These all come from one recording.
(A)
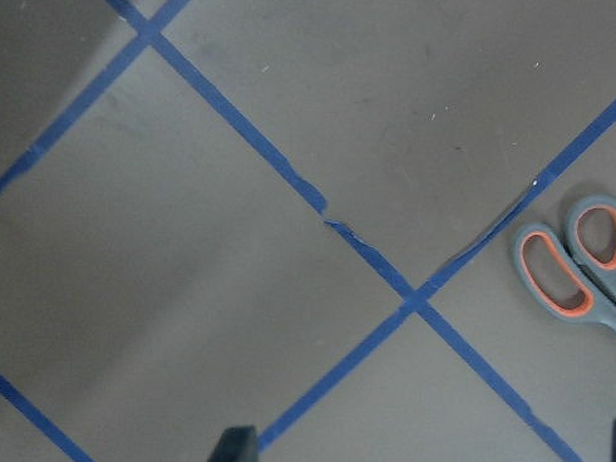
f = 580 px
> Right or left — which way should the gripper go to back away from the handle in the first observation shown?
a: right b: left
b
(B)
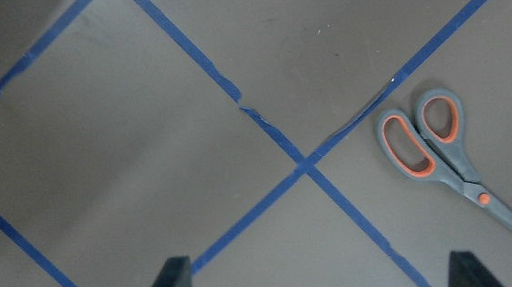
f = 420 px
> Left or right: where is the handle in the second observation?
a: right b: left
a
